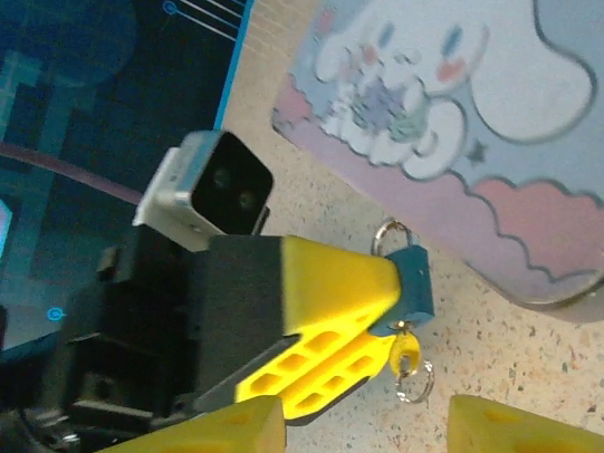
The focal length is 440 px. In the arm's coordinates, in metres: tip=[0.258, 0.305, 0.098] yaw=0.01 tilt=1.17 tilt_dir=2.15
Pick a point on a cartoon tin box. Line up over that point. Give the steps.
Cartoon tin box: pixel (529, 122)
Going straight down, the gripper lands at: (405, 419)
Offset right in the image ~ 0.044 m
Offset up in the image ~ 0.056 m
Image right, in the arm's axes = (cos(yaw), sin(yaw)) = (cos(0.01), sin(0.01)) = (1.000, 0.010)
Image up, in the arm's axes = (-sin(yaw), cos(yaw)) = (-0.010, 1.000)
Move = offset right * image right + offset up * image up = 0.044 * (1.000, 0.010) + 0.056 * (-0.010, 1.000) = (0.043, 0.056) m
Goal = tip + move = (0.258, 0.305) + (0.043, 0.056) = (0.301, 0.361) m
Distance to move = sqrt(0.043**2 + 0.056**2) = 0.071 m
Lined up to begin with (within 0.02 m)? 0.071 >= 0.02, so no
